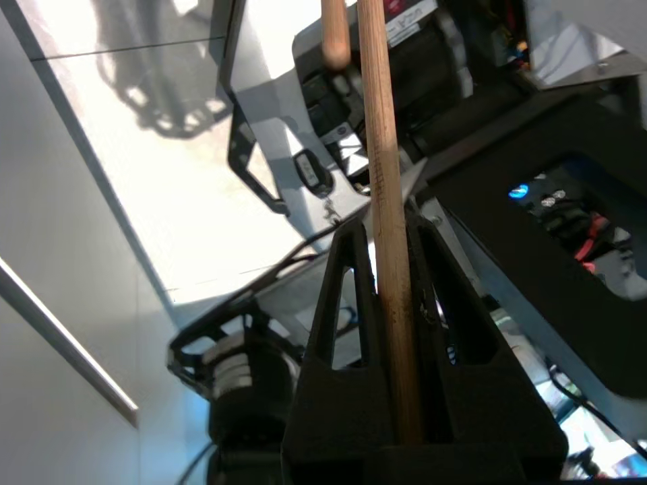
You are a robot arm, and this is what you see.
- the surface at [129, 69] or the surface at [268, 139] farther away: The surface at [129, 69].
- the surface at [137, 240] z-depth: 38.0in.
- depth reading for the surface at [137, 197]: 35.3in.
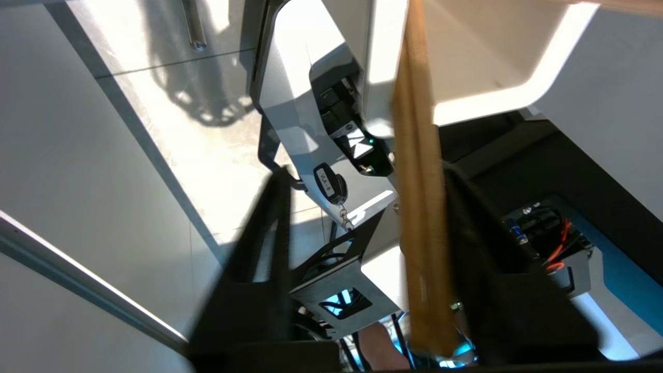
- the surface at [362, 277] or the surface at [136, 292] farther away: The surface at [136, 292].
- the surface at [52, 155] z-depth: 15.9in.
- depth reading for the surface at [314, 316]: 17.7in.
